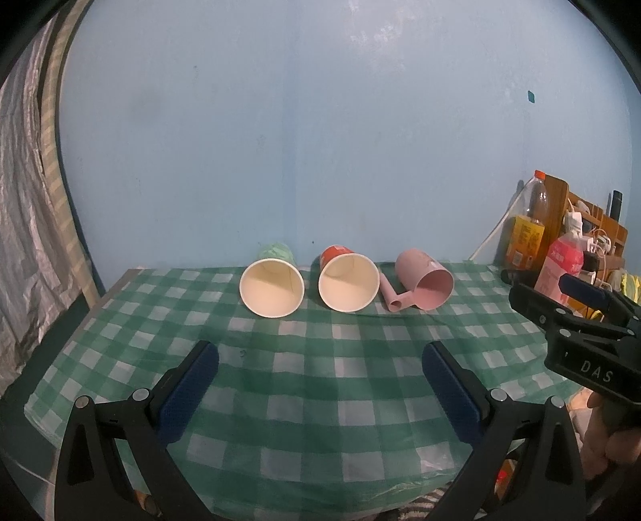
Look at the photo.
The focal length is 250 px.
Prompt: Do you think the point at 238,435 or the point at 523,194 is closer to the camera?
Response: point at 238,435

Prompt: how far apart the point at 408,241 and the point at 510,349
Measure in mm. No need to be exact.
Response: 295

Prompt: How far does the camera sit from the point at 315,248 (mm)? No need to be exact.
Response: 471

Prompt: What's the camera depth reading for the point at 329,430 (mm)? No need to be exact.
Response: 193

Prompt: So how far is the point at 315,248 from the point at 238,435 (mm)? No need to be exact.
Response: 356

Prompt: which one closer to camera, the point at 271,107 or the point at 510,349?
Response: point at 510,349

